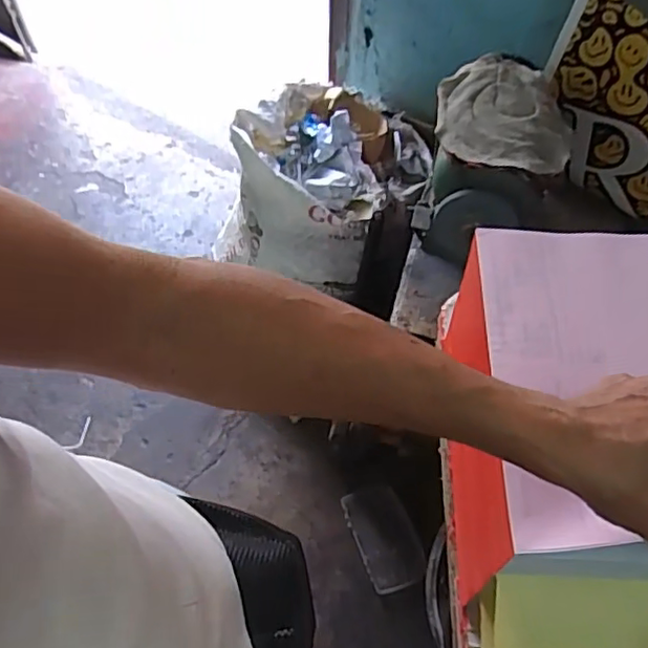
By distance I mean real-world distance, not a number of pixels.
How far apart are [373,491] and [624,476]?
118.7 centimetres

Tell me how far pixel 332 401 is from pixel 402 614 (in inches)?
46.18

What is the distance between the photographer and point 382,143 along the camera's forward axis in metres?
1.323

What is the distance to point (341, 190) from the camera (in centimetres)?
125.3

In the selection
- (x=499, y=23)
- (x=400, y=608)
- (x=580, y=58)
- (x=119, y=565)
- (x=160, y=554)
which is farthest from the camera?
(x=400, y=608)

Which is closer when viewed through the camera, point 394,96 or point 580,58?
point 580,58

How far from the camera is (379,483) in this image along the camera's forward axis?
4.808 ft

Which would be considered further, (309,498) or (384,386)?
(309,498)

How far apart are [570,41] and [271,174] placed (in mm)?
540

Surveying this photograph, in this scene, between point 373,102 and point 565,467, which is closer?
point 565,467

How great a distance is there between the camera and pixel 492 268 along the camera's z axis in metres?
0.537

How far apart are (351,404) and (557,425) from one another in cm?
10.9

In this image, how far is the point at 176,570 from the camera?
0.348 meters

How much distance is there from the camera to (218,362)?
13.24 inches

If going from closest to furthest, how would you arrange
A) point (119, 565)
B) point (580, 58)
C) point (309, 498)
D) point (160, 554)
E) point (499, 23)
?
1. point (119, 565)
2. point (160, 554)
3. point (580, 58)
4. point (499, 23)
5. point (309, 498)

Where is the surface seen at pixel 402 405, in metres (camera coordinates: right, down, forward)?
(0.043, 0.046, 0.339)

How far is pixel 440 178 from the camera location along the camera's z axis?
3.031ft

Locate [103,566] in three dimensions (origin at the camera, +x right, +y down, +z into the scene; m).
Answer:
(-0.111, 0.123, 0.299)

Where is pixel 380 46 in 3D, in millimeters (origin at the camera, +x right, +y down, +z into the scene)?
(116, -566, 1404)

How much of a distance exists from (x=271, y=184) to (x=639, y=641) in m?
1.011

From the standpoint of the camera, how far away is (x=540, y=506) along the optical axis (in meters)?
0.408

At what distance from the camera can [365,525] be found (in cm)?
144.9

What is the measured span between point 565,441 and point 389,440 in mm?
1003
